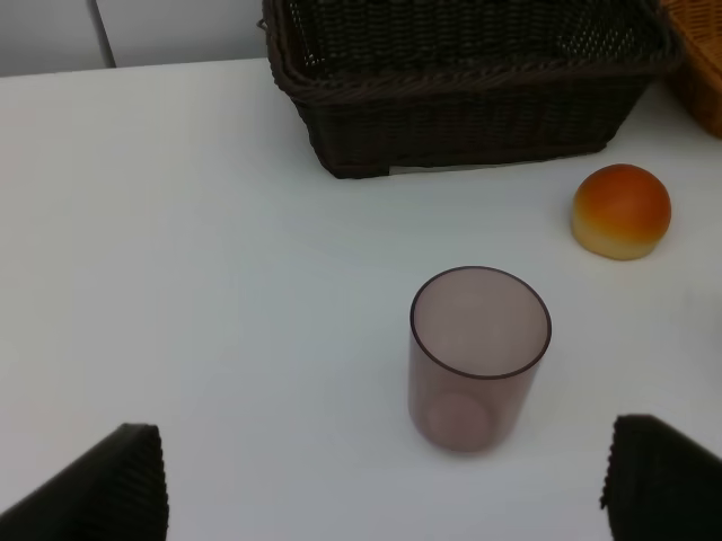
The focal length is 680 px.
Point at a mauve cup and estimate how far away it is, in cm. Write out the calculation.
Pixel: (480, 321)
Opposite edges: (477, 451), (482, 267)
Size in pixels = √((482 - 477)² + (451 - 267)²) = 184 px
Real size ≈ 10.3 cm
Depth = focal length · real size / size in pixels = 680 · 10.3 / 184 = 38.1 cm
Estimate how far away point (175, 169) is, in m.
0.546
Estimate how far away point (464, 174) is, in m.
0.543
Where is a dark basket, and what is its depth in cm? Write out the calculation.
Pixel: (430, 83)
Opposite edges: (281, 89), (644, 89)
Size in pixels = 644 - 281 = 363 px
Real size ≈ 25.3 cm
Depth = focal length · real size / size in pixels = 680 · 25.3 / 363 = 47.4 cm
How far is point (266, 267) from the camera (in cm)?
48.0
